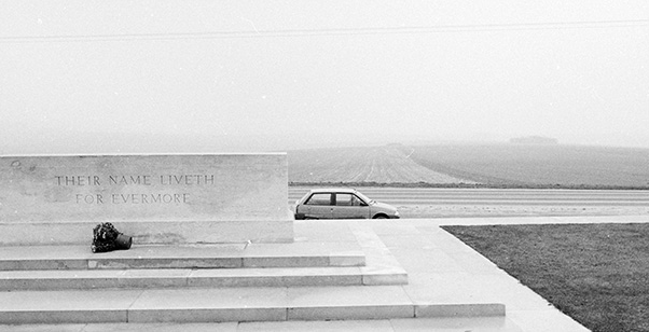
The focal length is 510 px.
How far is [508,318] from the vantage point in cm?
711

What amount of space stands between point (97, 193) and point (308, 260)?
14.2 ft

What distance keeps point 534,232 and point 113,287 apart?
32.9ft

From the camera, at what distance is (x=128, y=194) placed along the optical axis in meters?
9.63

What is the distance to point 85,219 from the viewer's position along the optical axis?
378 inches

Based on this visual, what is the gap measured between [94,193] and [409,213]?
12290 millimetres

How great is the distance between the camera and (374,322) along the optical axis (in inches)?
274

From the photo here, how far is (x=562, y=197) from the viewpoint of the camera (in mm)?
25283

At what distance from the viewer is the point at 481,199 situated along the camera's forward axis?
23861 millimetres

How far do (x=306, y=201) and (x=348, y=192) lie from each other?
133 cm

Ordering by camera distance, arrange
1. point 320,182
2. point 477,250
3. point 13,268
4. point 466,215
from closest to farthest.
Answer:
point 13,268 < point 477,250 < point 466,215 < point 320,182

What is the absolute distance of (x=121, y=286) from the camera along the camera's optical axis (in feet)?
26.0

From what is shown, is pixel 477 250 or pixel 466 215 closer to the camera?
pixel 477 250

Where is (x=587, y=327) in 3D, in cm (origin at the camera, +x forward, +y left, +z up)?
(681, -354, -217)

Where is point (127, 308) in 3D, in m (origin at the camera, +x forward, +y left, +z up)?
(7.02, 2.73, -1.98)

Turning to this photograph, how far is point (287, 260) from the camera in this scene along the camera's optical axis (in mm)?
8549

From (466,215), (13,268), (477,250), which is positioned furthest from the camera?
(466,215)

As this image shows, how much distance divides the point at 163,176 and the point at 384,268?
4531 millimetres

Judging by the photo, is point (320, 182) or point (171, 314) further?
point (320, 182)

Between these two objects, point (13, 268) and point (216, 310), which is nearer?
point (216, 310)

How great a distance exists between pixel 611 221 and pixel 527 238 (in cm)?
433

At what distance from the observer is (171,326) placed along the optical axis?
6889 millimetres

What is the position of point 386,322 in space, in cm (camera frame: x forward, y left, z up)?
(696, -85, -216)
